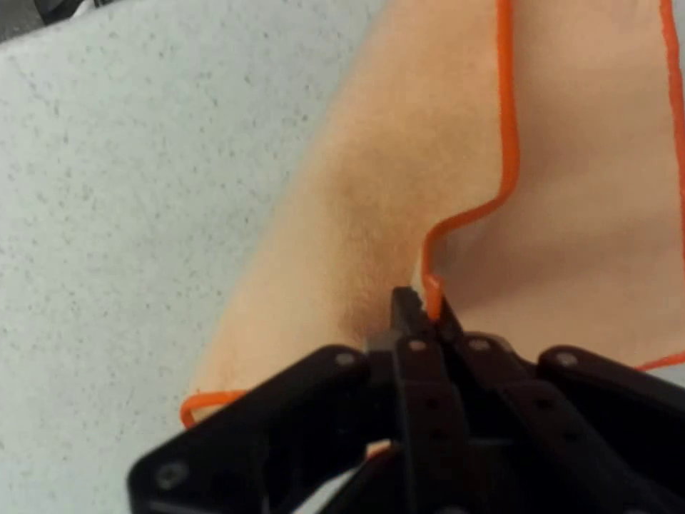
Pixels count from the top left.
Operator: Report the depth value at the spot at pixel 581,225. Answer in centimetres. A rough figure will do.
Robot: The spot at pixel 581,225 sits about 26 centimetres away.
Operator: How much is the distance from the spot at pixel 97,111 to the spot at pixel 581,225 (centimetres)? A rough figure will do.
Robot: 23 centimetres or so.
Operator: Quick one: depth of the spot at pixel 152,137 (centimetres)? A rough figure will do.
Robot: It's roughly 23 centimetres from the lens.
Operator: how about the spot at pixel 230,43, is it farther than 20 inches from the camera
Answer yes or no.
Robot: No
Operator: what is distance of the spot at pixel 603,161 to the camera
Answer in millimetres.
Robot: Maybe 253 millimetres.
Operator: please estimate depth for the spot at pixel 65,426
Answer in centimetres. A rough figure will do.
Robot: Roughly 27 centimetres from the viewpoint.
